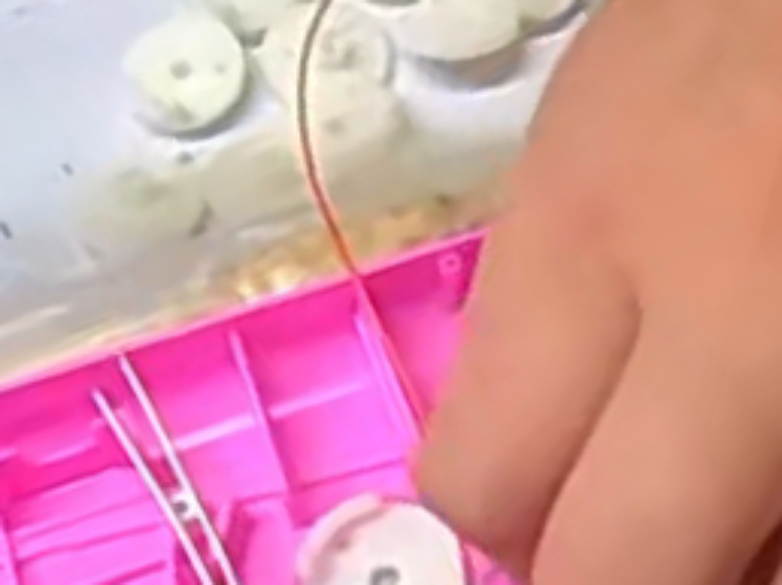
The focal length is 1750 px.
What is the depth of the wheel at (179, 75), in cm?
32.7
